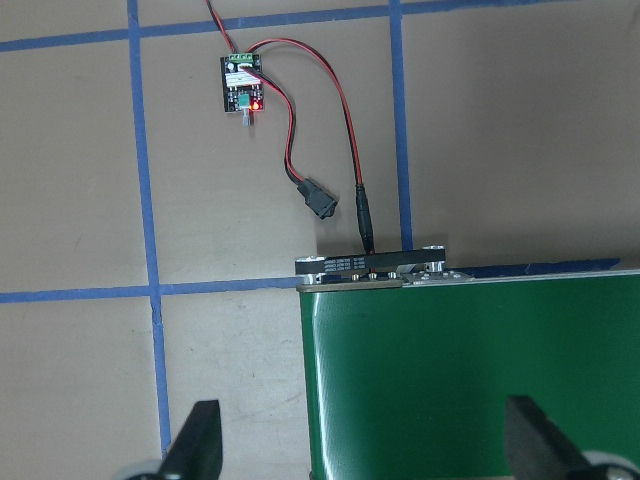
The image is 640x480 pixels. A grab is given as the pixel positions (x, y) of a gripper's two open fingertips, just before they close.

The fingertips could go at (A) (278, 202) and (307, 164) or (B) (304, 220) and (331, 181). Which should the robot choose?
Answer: B

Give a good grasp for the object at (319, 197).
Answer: [[301, 216], [331, 181]]

